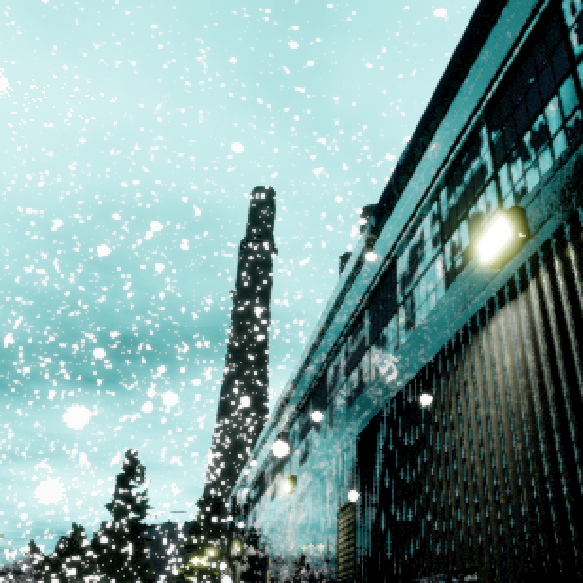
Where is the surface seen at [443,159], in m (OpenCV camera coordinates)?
(1.65, -1.40, 6.31)

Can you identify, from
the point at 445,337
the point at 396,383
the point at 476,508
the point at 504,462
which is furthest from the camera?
the point at 396,383

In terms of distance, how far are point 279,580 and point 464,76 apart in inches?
417

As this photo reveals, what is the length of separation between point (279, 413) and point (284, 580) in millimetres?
4345

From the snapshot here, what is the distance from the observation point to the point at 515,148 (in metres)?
5.03

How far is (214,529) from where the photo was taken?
5629 centimetres

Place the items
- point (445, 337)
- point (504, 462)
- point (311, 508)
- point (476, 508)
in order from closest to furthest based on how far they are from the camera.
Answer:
point (504, 462), point (476, 508), point (445, 337), point (311, 508)

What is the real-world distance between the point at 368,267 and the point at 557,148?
15.0 ft

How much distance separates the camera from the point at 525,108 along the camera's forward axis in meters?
4.95

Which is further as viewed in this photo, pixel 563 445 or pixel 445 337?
pixel 445 337

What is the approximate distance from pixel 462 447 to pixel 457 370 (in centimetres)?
69

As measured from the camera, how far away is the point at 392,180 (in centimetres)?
760

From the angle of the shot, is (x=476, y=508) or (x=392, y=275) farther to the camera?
(x=392, y=275)

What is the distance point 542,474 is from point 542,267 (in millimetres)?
1396

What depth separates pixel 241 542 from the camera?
20167mm

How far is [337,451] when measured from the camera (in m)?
9.10

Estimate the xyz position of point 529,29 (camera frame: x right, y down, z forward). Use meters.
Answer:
(2.00, -2.18, 4.89)

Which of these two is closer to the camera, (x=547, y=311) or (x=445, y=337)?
(x=547, y=311)

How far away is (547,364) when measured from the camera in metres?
3.85

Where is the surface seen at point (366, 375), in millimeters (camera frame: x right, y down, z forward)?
(1131, 1216, 8657)

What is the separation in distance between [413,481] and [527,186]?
3068 mm

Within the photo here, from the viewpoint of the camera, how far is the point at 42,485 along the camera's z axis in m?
2.70

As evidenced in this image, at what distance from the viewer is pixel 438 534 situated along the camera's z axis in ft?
17.0
